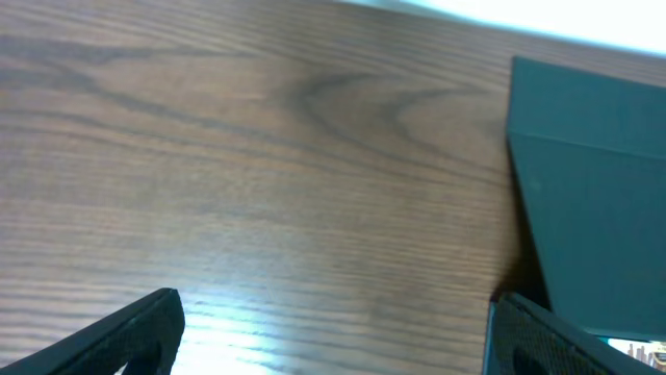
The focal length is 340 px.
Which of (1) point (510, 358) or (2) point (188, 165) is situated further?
(2) point (188, 165)

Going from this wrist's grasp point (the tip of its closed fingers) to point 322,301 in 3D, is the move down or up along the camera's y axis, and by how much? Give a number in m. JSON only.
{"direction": "down", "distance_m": 0.066}

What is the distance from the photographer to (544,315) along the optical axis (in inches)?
3.01

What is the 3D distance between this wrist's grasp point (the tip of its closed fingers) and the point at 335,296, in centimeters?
21.3

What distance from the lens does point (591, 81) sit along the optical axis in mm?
348

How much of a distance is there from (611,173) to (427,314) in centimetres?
22.7

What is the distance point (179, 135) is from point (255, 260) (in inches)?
4.98

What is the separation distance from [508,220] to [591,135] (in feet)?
0.420

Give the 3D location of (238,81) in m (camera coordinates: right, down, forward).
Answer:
(-0.086, -0.095, 0.301)

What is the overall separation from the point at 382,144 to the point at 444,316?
0.169m

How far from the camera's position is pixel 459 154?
323mm

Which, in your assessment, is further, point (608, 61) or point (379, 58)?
point (608, 61)

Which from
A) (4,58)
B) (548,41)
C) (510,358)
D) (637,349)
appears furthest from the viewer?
(548,41)

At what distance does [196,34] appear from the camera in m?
0.299

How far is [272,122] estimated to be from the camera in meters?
0.302

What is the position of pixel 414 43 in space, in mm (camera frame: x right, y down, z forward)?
(76, -140, 326)

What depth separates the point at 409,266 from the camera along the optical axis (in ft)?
1.016

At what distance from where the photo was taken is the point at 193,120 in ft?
0.963

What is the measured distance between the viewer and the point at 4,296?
26.5 centimetres

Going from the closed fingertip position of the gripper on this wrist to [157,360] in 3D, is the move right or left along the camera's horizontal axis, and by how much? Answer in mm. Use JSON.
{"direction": "left", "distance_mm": 44}

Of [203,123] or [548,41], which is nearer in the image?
[203,123]

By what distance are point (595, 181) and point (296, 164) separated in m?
0.282

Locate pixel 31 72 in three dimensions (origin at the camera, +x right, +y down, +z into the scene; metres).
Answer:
(-0.254, -0.096, 0.279)

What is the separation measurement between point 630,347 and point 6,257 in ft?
1.762

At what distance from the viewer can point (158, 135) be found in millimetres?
289

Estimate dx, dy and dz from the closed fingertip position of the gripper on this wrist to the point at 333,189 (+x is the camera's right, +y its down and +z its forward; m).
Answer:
(-0.001, -0.033, 0.210)

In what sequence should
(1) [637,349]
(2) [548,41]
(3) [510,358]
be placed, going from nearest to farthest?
(3) [510,358]
(1) [637,349]
(2) [548,41]
